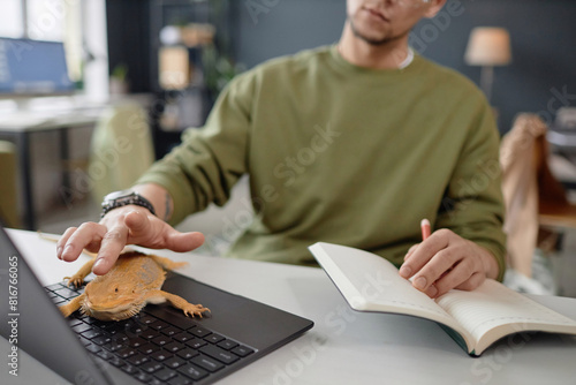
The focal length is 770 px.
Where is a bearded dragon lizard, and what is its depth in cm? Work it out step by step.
Pixel: (127, 288)
Edges: (59, 308), (209, 309)
Size in the image = √((209 − 59)² + (309 − 308)²) = 150 px
Actual size ≈ 18.4 cm
Depth = focal length × actual size ÷ size in the image = 770 × 18.4 ÷ 150 = 94.5 cm
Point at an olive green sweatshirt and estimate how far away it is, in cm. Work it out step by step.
Pixel: (343, 157)
Edges: (160, 160), (495, 160)
Size in the image = 495 − 160 = 335 px
Actual size ≈ 63.2 cm
Depth = focal length × actual size ÷ size in the image = 770 × 63.2 ÷ 335 = 145.3 cm
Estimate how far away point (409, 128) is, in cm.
145.4
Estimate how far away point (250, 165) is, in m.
1.50
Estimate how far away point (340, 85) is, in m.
1.49
